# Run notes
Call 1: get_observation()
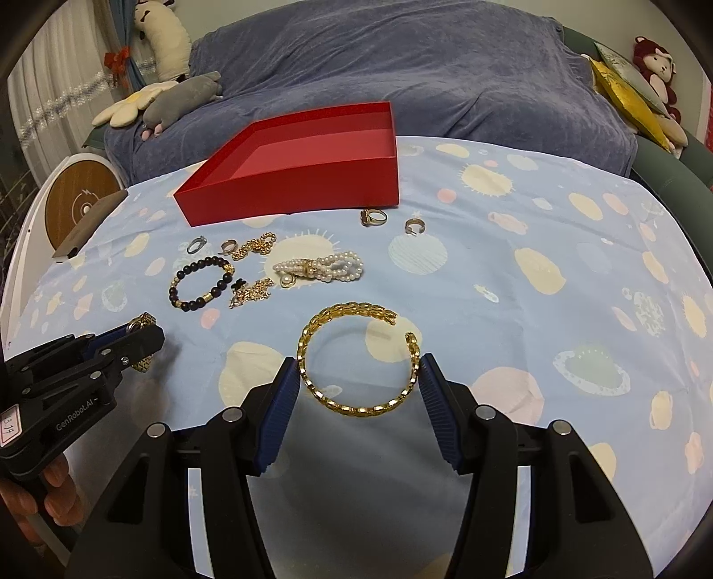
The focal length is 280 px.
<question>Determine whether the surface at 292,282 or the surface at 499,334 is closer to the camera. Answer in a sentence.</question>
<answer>The surface at 499,334 is in front.</answer>
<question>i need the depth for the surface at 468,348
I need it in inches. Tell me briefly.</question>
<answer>Maybe 6.1 in.</answer>
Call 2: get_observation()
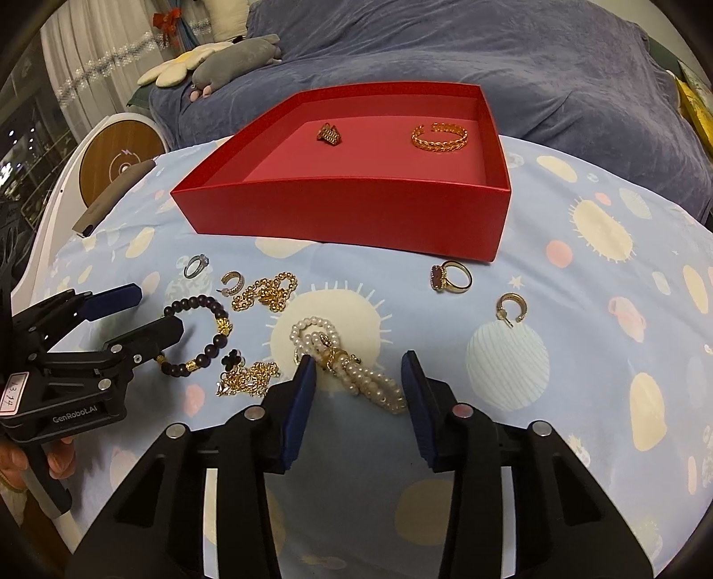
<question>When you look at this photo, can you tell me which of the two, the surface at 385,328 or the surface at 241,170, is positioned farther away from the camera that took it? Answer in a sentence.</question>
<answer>The surface at 241,170 is farther.</answer>
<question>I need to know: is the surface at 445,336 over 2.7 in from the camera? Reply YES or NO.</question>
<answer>YES</answer>
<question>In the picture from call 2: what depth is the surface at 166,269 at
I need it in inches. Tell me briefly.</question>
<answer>7.8 in from the camera.</answer>
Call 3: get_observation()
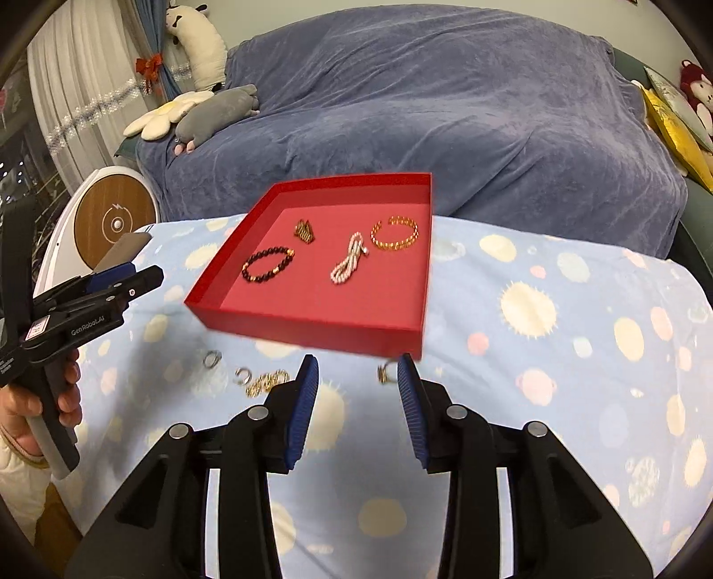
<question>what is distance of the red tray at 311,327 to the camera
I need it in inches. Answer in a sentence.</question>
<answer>I'd say 8.4 in.</answer>
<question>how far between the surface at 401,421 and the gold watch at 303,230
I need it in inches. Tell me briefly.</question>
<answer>About 10.4 in.</answer>
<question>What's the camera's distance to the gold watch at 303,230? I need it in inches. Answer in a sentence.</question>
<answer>The depth is 14.0 in.</answer>
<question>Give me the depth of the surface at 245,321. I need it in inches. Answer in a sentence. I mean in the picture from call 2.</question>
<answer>That's 6.1 in.</answer>
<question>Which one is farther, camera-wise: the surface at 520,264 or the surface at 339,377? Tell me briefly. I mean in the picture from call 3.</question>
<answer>the surface at 520,264</answer>
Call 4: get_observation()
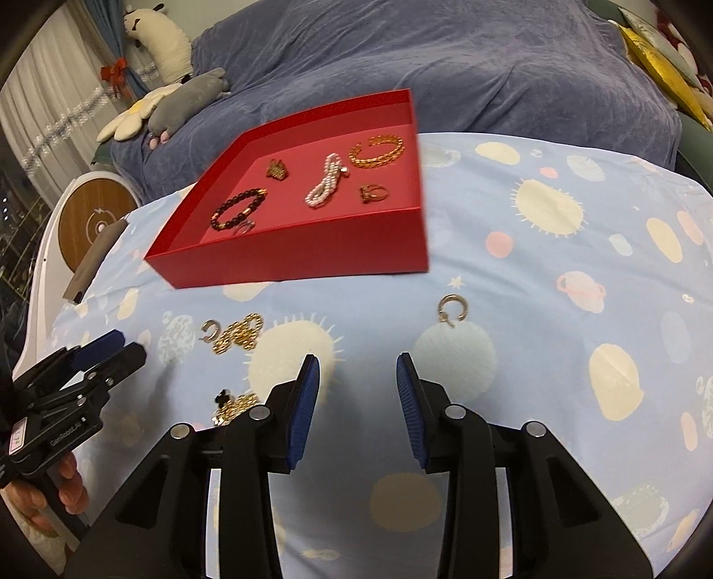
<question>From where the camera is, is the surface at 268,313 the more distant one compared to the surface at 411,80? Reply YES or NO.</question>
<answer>NO</answer>
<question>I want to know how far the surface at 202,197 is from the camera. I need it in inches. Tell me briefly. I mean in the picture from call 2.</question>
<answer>Approximately 6.7 in.</answer>
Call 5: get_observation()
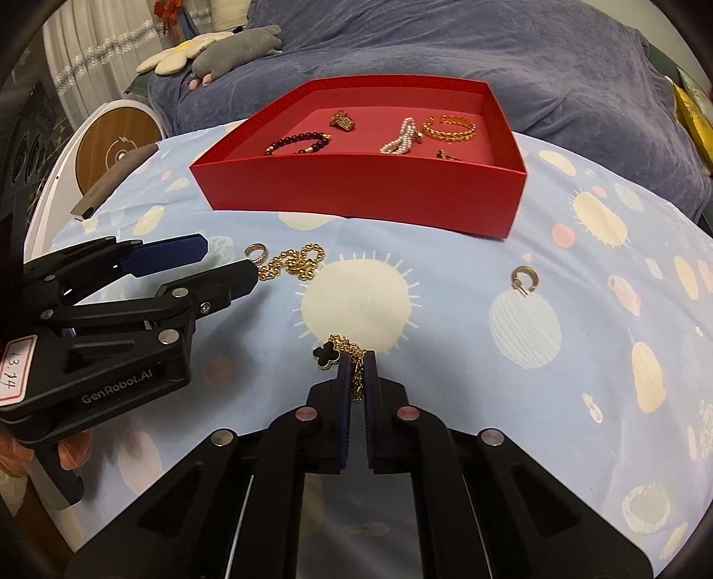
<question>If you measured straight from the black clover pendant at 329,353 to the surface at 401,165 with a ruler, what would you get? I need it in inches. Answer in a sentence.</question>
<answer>My estimate is 4.1 in.</answer>
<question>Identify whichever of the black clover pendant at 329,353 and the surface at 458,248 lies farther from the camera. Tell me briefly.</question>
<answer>Probably the surface at 458,248.</answer>
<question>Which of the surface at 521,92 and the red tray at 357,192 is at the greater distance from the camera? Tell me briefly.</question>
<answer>Farther: the surface at 521,92</answer>
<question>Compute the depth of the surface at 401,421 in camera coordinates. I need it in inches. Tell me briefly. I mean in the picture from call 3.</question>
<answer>7.6 in or so.</answer>
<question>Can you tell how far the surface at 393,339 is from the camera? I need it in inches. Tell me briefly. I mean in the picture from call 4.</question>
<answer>Depth: 6.0 in.</answer>
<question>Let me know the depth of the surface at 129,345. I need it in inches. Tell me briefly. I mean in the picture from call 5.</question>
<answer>2.4 in.</answer>
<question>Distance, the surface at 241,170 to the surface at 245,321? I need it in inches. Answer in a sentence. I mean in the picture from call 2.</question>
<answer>The distance is about 7.1 in.</answer>
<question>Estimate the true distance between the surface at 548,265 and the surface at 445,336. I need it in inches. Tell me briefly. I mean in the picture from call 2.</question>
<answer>About 3.4 in, straight-line.</answer>
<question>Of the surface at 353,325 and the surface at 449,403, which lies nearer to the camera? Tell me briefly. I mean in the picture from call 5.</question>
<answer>Closer: the surface at 449,403</answer>
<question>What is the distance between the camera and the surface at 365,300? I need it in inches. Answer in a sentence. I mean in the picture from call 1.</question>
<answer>The depth is 7.4 in.</answer>
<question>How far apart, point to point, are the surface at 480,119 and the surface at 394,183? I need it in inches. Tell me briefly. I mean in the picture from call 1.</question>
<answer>roughly 26.2 in</answer>
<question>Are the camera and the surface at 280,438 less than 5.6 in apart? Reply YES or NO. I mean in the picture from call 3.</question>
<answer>YES</answer>
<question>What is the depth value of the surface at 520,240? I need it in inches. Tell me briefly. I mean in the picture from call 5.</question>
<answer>Depth: 6.2 in.</answer>
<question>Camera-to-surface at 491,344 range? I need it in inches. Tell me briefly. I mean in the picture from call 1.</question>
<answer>Roughly 6.1 in from the viewpoint.</answer>
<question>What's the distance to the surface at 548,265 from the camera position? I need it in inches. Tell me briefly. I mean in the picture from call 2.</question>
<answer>5.5 in.</answer>
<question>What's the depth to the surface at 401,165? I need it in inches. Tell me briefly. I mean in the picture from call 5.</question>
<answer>5.4 in.</answer>
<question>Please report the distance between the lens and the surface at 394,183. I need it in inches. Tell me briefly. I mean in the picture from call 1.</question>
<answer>8.9 in or so.</answer>
